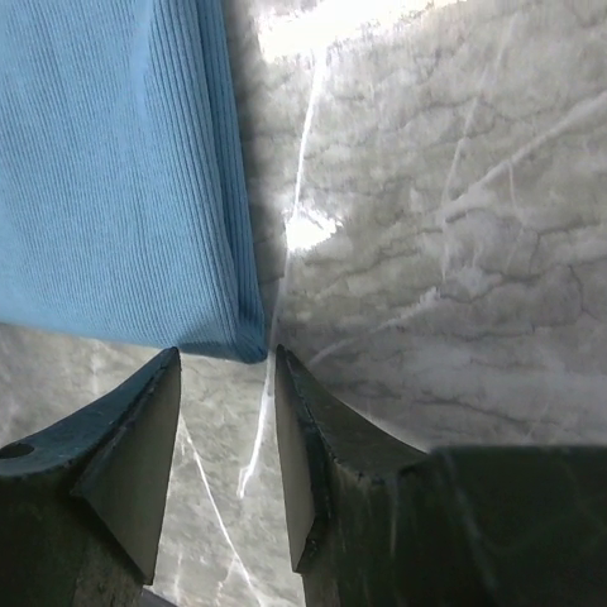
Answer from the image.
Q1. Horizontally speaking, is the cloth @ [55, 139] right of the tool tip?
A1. No

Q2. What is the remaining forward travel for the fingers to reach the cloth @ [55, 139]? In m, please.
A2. About 0.048 meters

